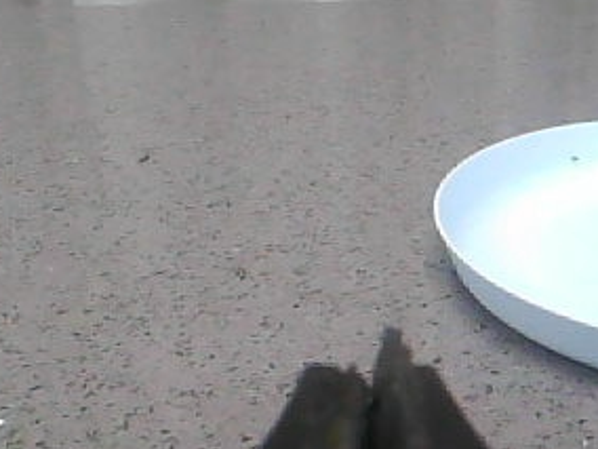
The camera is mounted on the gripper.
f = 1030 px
Comparing the spot at <220, 285> with the spot at <45, 129>, the nearer to the camera is the spot at <220, 285>.
In terms of distance to the camera, between the spot at <453, 378> and the spot at <57, 239> the larger belongs to the spot at <57, 239>.
The scene depth at the spot at <535, 388> is 28 cm.
The 3D distance between the spot at <304, 167> and the spot at <535, 388> comes to 19 cm.
In camera coordinates, the spot at <304, 167> has a depth of 45 cm.
Going straight from the spot at <45, 129> to the spot at <89, 239> covers 14 cm.
